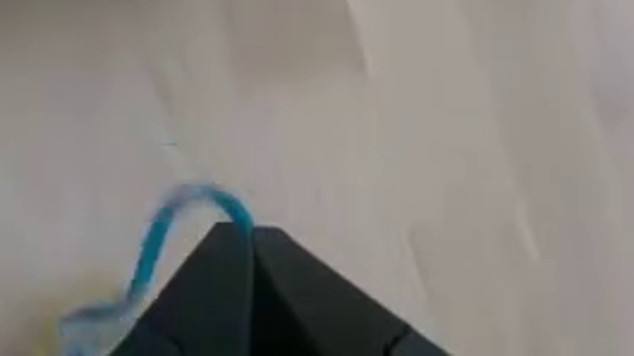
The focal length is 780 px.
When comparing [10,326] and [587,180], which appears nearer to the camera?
[10,326]

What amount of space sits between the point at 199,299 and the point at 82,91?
14.9 cm

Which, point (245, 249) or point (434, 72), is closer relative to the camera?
point (245, 249)

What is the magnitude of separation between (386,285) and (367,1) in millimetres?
96

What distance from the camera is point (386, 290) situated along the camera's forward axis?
24.5 centimetres

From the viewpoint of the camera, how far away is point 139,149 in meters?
0.22

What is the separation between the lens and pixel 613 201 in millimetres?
298

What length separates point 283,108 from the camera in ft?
0.80

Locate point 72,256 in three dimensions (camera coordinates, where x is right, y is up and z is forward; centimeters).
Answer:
(-6.5, -2.1, 20.2)

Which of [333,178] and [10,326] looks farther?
[333,178]

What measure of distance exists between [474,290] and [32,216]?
0.461 ft

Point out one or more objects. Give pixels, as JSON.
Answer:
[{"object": "blue-green rubber band", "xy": [175, 235]}]

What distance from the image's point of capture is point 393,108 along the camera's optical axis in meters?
0.26

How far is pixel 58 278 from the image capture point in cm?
19.8

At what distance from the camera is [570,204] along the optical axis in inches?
11.37

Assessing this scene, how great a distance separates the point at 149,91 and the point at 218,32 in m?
0.03

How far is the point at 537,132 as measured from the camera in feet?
0.95

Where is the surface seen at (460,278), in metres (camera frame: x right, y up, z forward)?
(0.044, -0.031, 0.259)
